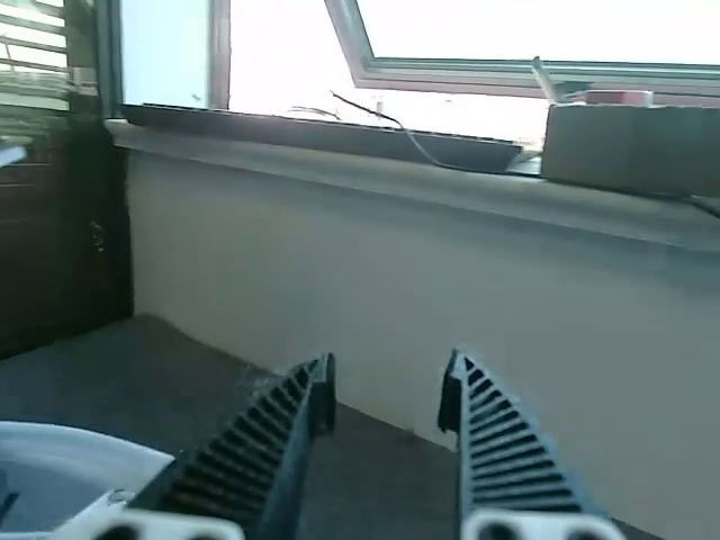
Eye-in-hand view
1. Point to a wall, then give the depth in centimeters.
<388, 365>, 53 centimetres
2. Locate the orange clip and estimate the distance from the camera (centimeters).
No orange clip in this image
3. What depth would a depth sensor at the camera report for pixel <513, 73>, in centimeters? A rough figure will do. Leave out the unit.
93
